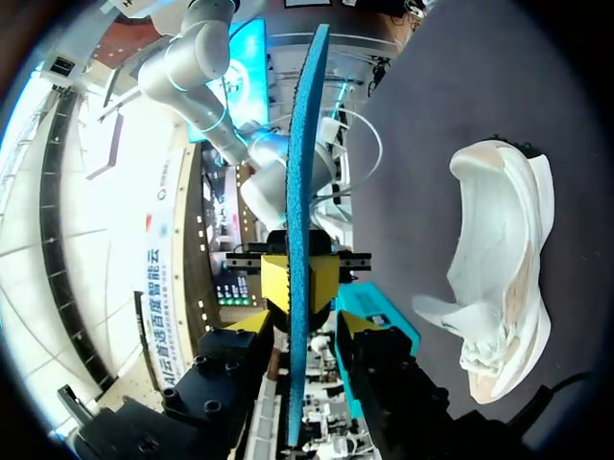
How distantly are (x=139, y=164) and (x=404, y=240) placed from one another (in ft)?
24.48

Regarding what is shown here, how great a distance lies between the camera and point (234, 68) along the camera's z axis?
1.05 metres

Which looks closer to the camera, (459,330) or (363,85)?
(459,330)

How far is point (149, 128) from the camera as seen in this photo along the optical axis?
460.8 cm

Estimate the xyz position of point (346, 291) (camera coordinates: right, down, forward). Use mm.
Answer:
(140, 192, 657)

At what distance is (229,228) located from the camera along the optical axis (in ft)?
23.49

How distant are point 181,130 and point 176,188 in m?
2.29

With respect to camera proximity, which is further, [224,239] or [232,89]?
[224,239]

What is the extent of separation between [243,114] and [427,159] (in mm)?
1358

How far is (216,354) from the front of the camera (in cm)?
6.7

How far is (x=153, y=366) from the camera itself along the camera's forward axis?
14.637 feet

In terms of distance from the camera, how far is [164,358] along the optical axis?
15.571 feet

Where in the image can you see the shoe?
[499, 278]

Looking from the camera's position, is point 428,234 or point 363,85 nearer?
point 428,234

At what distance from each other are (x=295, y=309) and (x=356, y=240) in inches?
34.63

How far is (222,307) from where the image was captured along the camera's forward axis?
7539 millimetres

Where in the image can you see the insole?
(304,172)

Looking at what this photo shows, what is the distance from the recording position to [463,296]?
0.449 ft

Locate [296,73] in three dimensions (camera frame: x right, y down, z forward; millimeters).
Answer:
(-143, -2756, 2654)
